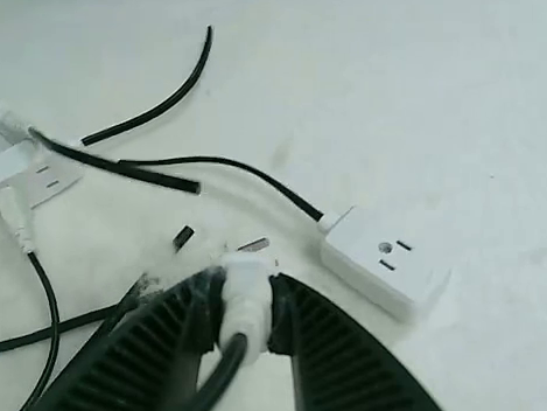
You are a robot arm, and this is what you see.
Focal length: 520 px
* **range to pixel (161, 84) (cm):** 32
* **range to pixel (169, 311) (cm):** 11
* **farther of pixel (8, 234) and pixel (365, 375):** pixel (8, 234)
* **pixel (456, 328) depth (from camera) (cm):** 21
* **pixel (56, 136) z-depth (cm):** 32
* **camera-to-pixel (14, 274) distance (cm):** 26
